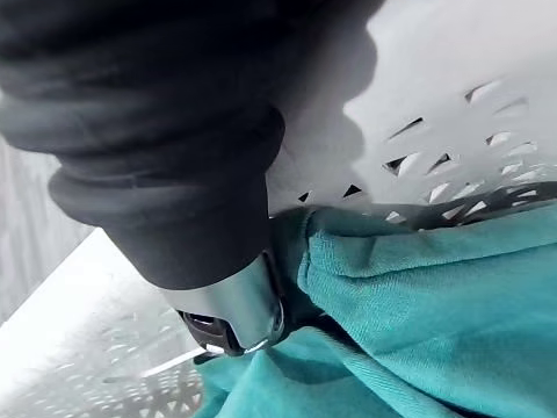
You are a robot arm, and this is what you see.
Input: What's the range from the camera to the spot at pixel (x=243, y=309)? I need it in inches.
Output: 3.0 in
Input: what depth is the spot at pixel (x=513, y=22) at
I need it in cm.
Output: 5.6 cm
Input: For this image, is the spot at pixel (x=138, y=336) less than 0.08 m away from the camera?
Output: no
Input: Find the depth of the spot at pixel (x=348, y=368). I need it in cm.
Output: 9.6 cm
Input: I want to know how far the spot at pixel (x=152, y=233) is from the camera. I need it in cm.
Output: 5.8 cm
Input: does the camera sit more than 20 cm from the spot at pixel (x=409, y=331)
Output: no
